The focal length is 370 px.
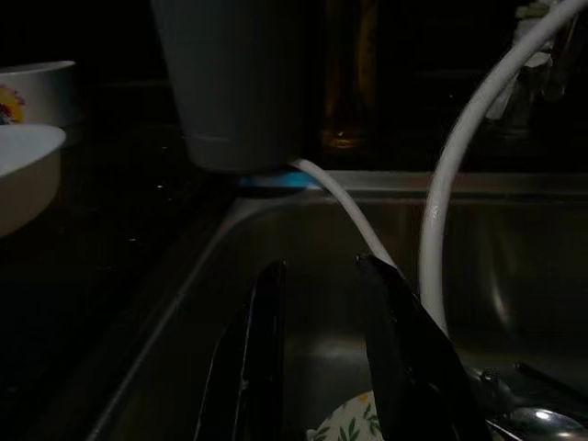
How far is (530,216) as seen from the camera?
0.995 feet

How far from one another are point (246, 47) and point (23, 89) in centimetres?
25.5

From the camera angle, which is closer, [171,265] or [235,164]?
[171,265]

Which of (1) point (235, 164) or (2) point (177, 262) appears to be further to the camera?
(1) point (235, 164)

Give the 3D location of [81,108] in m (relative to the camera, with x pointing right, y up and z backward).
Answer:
(-0.237, 0.115, -0.411)

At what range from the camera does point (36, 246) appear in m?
0.222

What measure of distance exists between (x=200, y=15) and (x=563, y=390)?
1.424 ft

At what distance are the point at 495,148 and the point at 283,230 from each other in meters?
0.201

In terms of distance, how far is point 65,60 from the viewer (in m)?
0.428

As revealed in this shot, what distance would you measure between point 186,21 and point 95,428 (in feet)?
0.802

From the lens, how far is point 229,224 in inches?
11.74

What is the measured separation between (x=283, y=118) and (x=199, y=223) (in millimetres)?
107

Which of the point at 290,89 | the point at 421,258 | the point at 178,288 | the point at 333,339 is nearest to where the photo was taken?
the point at 421,258

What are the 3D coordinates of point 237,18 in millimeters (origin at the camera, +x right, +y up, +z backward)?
(-38, 131, -250)

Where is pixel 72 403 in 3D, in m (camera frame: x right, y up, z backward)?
(-0.091, -0.079, -0.151)

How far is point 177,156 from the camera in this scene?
349mm

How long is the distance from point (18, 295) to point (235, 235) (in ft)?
0.484

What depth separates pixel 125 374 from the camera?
7.05 inches

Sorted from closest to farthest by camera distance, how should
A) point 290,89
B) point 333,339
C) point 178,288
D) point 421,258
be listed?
1. point 421,258
2. point 178,288
3. point 290,89
4. point 333,339

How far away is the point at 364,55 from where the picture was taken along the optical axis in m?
0.306

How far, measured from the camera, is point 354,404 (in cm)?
33.1

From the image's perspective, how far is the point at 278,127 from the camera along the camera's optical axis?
0.985 feet
